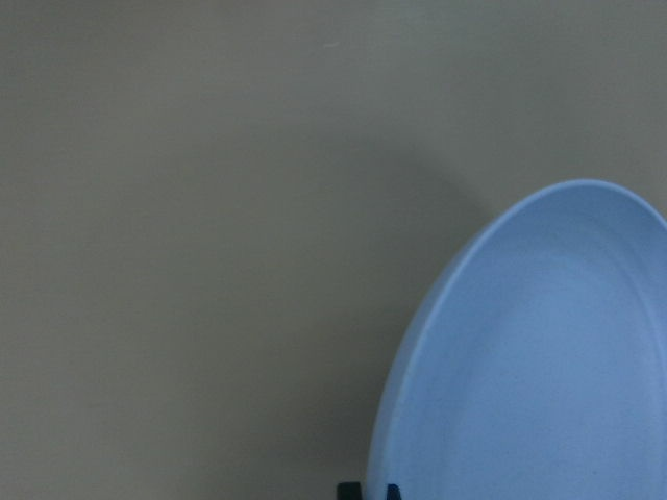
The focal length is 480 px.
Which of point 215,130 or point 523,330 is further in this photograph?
point 215,130

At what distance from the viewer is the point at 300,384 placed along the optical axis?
0.27 metres

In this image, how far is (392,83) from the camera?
288mm

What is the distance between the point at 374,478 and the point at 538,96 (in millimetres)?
267

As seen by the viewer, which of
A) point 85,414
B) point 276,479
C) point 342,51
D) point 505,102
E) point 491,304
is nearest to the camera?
point 491,304

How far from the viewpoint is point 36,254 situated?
233 millimetres

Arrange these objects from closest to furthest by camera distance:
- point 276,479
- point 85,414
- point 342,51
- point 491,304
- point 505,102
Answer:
1. point 491,304
2. point 85,414
3. point 276,479
4. point 342,51
5. point 505,102

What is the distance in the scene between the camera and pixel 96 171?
9.50 inches

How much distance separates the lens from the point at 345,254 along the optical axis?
0.28 m

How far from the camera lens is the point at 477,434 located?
20.4 cm

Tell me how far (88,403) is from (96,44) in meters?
0.18

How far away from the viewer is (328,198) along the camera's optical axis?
27.5 centimetres

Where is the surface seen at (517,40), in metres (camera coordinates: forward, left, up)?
(0.313, -0.119, 0.138)

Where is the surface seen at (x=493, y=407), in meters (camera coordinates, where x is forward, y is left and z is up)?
(0.208, -0.069, -0.067)

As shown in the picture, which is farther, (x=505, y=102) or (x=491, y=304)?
(x=505, y=102)

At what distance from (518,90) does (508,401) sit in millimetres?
203

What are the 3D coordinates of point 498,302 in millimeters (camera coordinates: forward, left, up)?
(210, -71, -22)

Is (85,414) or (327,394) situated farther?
(327,394)

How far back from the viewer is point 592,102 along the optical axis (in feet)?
1.08

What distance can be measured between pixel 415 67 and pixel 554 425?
8.28 inches

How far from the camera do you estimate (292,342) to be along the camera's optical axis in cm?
26.5

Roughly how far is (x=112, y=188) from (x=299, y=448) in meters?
0.17

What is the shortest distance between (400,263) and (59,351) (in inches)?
7.25
